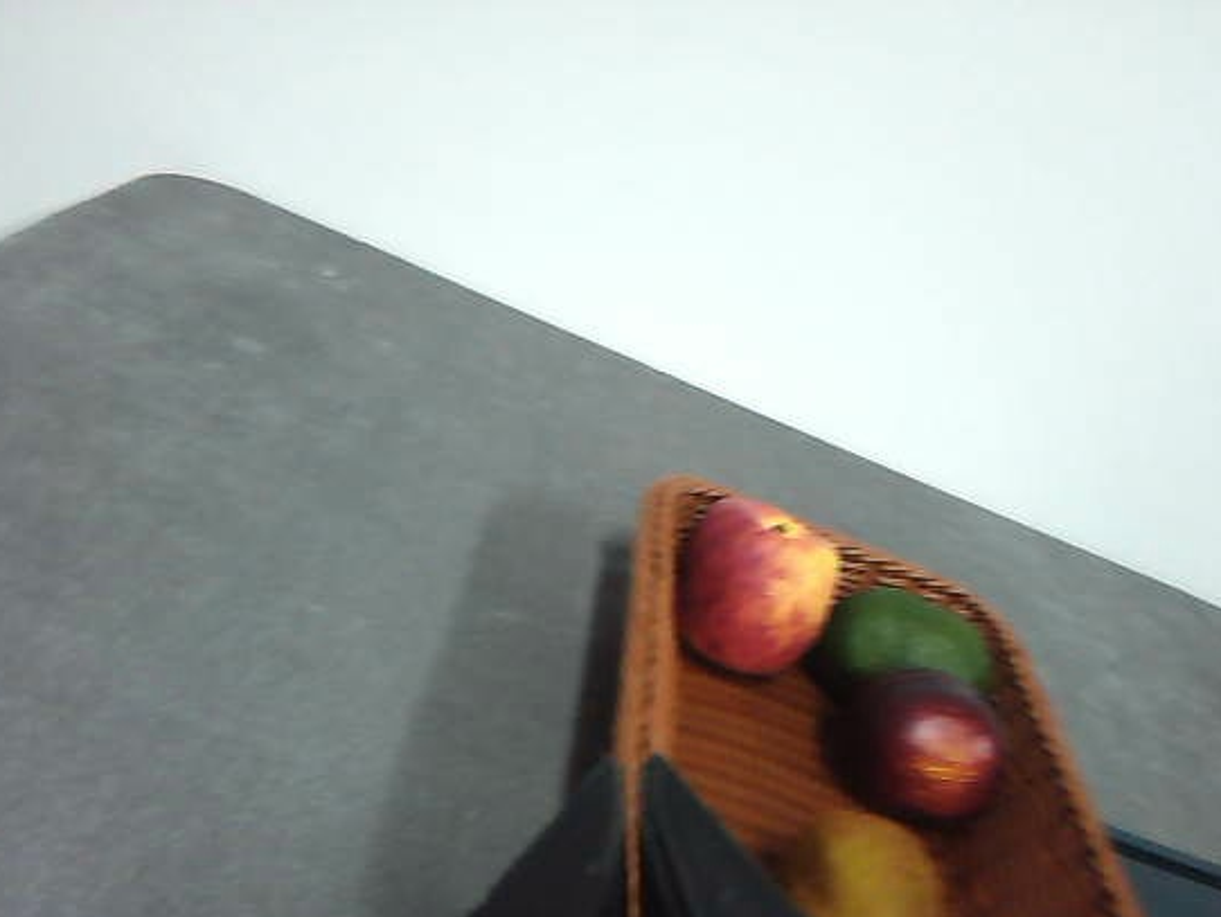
How much is the width of the streaked apple at (758,586)? Measure in inches. -> 2.7 in
Depth check: which is nearer the camera, the green fruit at (911,638) or the yellow-brown fruit at (870,900)? -> the yellow-brown fruit
